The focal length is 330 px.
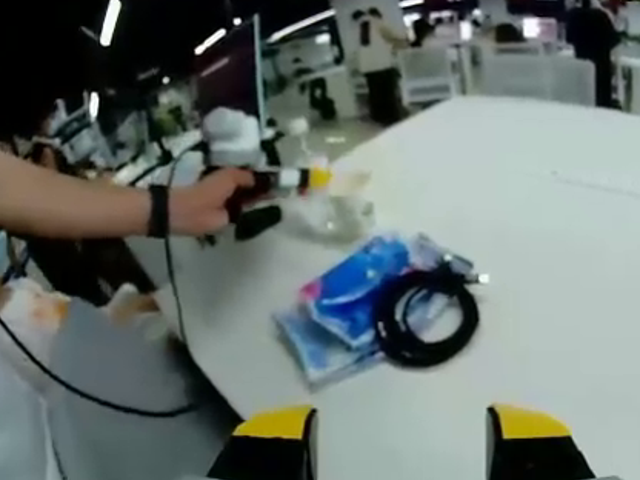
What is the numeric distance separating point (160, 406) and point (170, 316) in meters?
0.17

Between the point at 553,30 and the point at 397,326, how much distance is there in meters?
3.50

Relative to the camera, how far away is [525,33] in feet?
7.53

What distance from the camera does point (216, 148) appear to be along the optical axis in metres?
0.38

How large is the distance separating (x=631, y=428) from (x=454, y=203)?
0.40 m

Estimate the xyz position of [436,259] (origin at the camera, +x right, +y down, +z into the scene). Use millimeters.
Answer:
(130, 21, 349)

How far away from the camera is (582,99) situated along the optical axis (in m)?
0.76

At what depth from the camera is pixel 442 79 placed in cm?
256.4

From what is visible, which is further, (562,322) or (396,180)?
(396,180)

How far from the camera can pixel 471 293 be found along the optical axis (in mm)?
318

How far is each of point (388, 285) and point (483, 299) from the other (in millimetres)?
103

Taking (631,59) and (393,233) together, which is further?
(631,59)

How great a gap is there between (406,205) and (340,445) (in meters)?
0.38

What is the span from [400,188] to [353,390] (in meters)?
0.39

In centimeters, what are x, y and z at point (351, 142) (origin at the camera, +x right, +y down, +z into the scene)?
(30.4, -103.2, 332.9)

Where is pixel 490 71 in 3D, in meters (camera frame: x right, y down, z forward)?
(0.597, -0.655, 0.986)

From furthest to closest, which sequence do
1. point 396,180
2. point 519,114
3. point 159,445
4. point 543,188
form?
point 519,114
point 396,180
point 543,188
point 159,445

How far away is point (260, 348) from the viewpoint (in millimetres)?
361

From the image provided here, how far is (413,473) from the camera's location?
193mm

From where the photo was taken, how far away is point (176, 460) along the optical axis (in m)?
0.27

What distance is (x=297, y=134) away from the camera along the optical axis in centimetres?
46.3

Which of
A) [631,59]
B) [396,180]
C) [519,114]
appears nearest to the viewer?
[396,180]

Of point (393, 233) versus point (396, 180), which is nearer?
point (393, 233)
